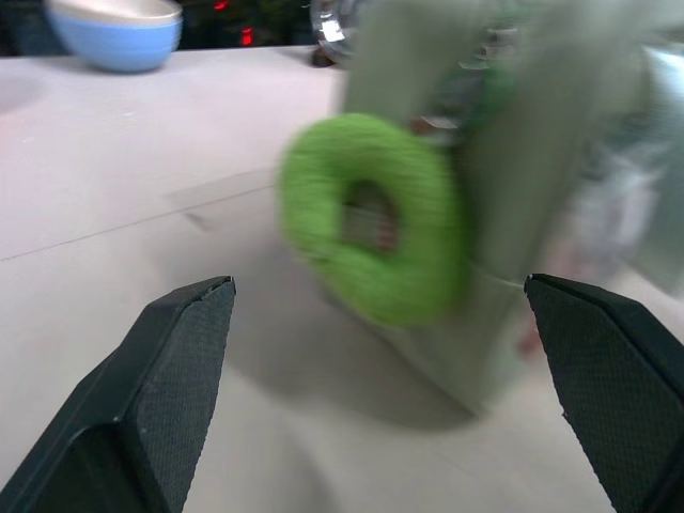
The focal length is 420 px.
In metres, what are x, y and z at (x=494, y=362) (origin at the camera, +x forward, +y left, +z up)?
(0.144, -0.052, -0.036)

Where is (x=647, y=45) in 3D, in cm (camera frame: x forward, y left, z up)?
(10.6, -7.8, 5.5)

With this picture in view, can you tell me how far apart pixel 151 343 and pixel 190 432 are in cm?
1.8

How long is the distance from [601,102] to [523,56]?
0.023m

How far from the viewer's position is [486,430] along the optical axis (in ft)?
0.549

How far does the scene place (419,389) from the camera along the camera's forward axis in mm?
181

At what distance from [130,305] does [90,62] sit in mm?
408

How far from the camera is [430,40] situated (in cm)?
12.6

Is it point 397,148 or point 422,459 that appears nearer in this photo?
point 397,148

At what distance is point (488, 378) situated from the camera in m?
0.150

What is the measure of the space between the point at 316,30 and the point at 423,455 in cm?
62.3

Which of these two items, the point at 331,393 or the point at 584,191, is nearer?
the point at 584,191

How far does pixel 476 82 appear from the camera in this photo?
11.9 centimetres

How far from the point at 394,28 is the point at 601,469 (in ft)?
0.420

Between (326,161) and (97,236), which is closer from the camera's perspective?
(326,161)

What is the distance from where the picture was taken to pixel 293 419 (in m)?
0.164

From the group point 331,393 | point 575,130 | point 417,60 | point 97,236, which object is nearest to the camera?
point 575,130

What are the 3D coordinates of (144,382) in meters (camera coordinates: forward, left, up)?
(0.060, 0.028, -0.018)

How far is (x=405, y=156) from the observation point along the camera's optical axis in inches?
4.89

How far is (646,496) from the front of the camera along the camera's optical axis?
62 millimetres

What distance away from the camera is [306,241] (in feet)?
0.445

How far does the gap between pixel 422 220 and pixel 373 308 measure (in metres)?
0.032

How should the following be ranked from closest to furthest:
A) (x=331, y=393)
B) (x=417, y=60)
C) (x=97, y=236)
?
(x=417, y=60), (x=331, y=393), (x=97, y=236)
